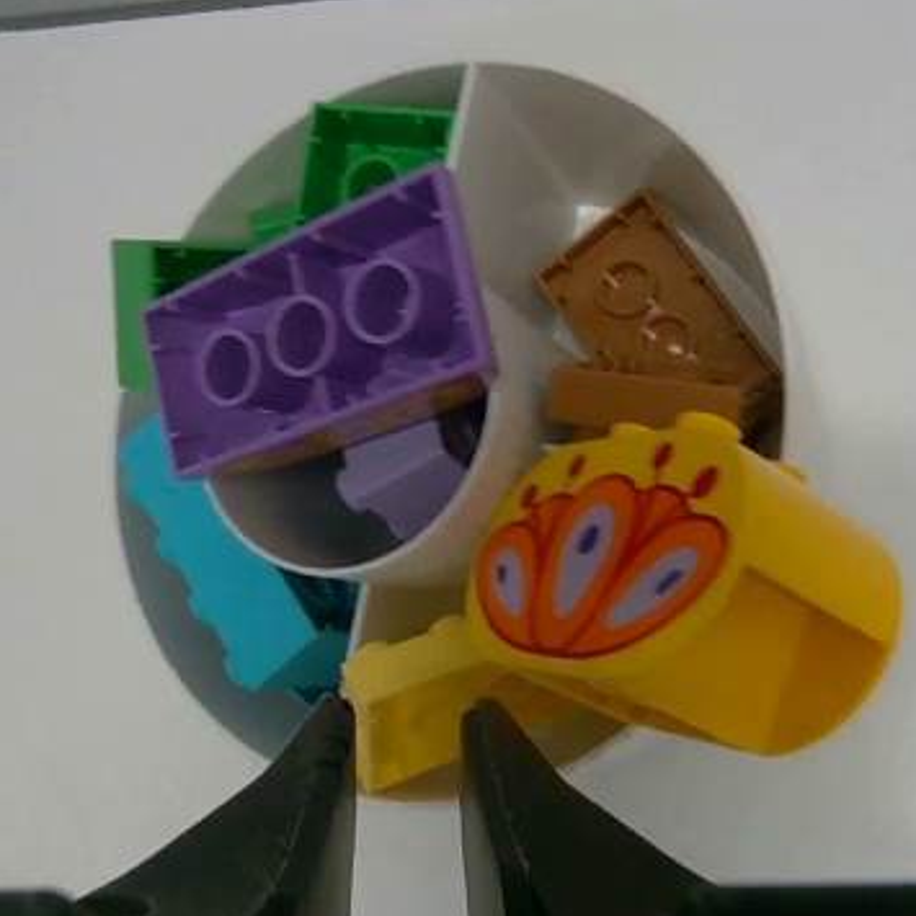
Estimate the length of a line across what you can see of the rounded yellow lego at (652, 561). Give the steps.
Actual size ≈ 6.2 cm
Opposite edges: (509, 496), (882, 665)
Size in pixels = sqrt((882 - 509)^2 + (665 - 496)^2) = 409 px
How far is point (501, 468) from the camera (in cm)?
16.7
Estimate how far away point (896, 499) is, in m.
0.244
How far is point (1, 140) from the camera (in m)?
0.394
